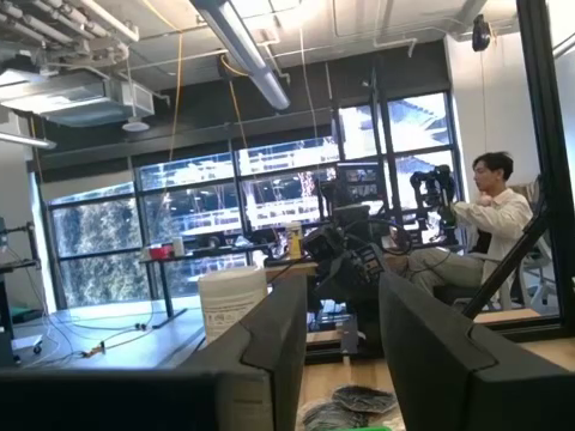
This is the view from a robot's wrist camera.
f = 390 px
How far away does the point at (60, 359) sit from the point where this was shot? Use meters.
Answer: Its depth is about 3.609 m.
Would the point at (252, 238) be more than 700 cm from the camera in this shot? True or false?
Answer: false
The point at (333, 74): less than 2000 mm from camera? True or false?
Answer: false
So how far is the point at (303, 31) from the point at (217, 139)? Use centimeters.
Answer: ~162.4 cm
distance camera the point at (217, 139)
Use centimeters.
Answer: I'd say 468.0 cm.
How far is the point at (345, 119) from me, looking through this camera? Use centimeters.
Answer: Depth: 436.6 cm.
